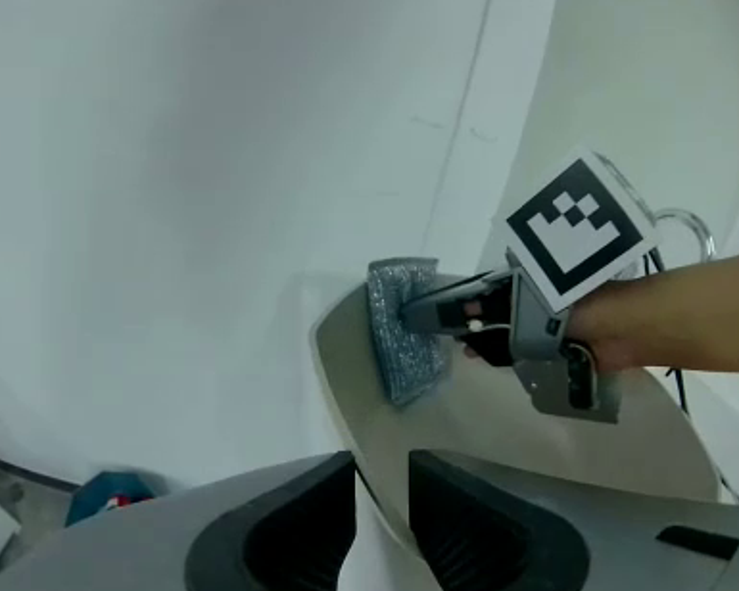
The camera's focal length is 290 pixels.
Depth comparison of the scrubber at (400, 330) and the spot at pixel (390, 189): the farther is the spot at pixel (390, 189).
Of the spot at pixel (131, 319) and the spot at pixel (419, 321), the more distant from the viewpoint is the spot at pixel (131, 319).
Comparing how far the spot at pixel (302, 307) and the spot at pixel (369, 64) are from the camera, the farther is the spot at pixel (302, 307).
Measured point to point, the spot at pixel (302, 307) and the scrubber at (400, 330) are 184 mm apart.
